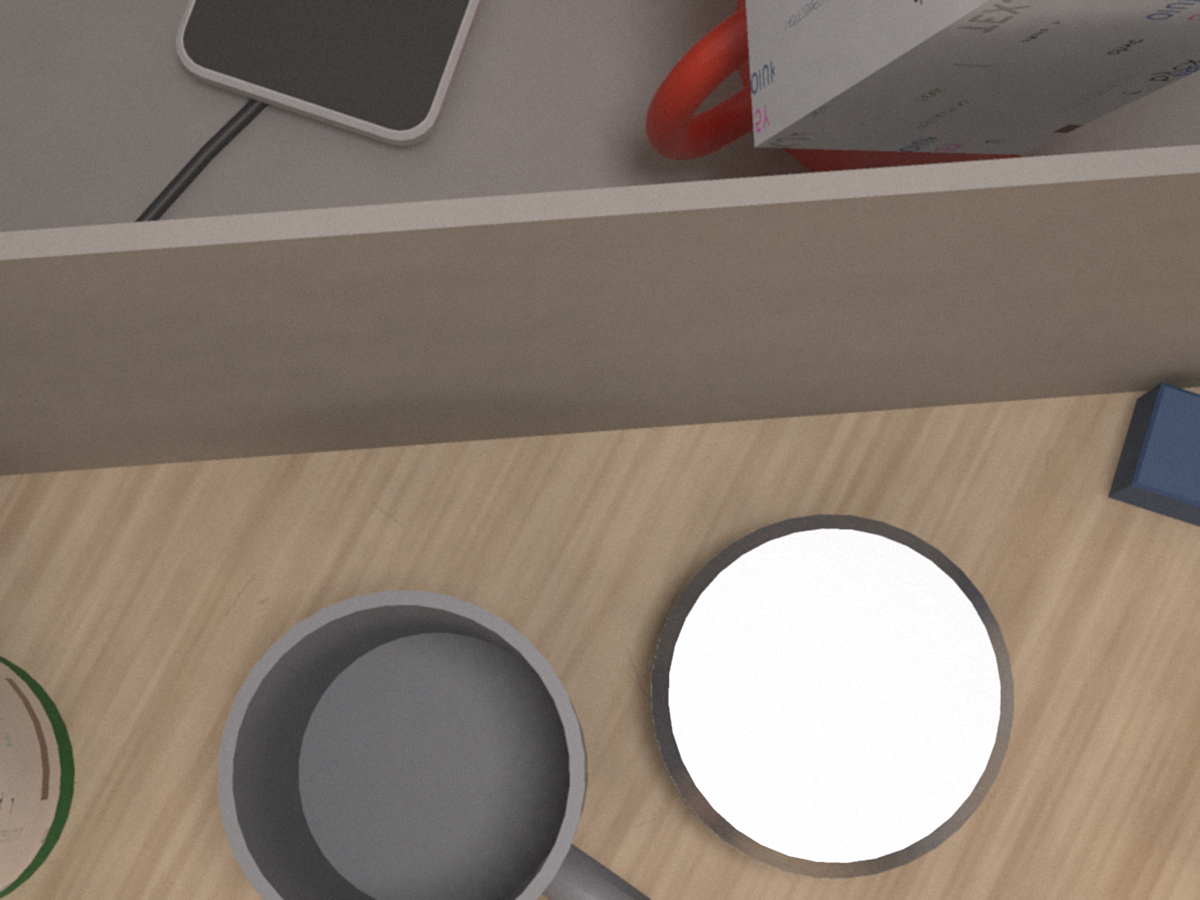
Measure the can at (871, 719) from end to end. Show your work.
Physical size ~ 8.4 cm
Edge pixels: (677, 600), (987, 791)
Size in the image = sqrt((987 - 677)**2 + (791 - 600)**2) = 364 px
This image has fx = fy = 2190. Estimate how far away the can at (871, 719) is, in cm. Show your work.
Depth = focal length * physical size / size in the image = 2190 * 8.4 / 364 = 50.5 cm
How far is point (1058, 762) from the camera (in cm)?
54.1
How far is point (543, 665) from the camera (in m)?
0.443
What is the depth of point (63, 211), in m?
0.558
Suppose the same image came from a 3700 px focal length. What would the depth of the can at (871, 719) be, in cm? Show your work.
Depth = focal length * physical size / size in the image = 3700 * 8.4 / 364 = 85.4 cm
